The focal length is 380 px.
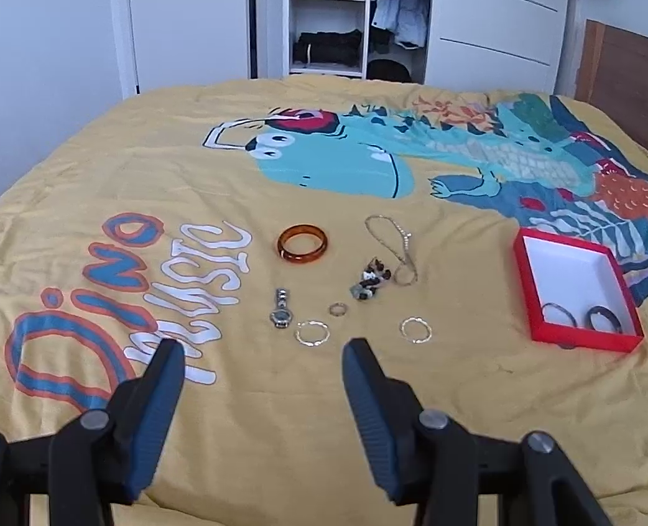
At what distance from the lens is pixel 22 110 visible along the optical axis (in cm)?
127.1

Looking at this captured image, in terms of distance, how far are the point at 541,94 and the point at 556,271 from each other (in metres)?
0.94

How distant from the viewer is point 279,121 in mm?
948

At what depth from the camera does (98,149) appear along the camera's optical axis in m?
0.80

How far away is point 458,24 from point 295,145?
122.7 cm

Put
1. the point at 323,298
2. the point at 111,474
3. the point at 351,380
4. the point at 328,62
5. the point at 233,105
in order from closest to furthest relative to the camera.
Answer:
the point at 111,474 → the point at 351,380 → the point at 323,298 → the point at 233,105 → the point at 328,62

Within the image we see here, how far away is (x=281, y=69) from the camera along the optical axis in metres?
2.00

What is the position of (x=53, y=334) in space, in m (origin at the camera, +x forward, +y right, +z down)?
(0.372, -0.322, 0.092)

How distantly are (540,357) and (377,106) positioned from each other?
34.23 inches

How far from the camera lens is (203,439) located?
0.32 metres

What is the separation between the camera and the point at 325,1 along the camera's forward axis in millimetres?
1702

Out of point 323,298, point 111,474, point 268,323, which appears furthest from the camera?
point 323,298

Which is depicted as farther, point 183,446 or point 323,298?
point 323,298

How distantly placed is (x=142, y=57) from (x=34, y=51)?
2.803 ft

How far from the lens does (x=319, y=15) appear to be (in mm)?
1754

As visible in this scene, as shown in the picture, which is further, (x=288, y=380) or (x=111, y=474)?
(x=288, y=380)

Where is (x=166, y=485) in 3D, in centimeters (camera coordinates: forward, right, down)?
(27.5, -13.0, 20.0)

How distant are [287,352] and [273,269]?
0.14 metres

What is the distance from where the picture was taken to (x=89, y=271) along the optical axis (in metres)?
0.46

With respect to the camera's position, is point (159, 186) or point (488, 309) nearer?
point (488, 309)

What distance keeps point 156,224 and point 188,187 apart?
0.396 ft

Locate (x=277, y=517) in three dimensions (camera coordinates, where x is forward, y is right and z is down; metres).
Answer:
(0.271, -0.031, 0.217)

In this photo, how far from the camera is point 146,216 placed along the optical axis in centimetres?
57.9
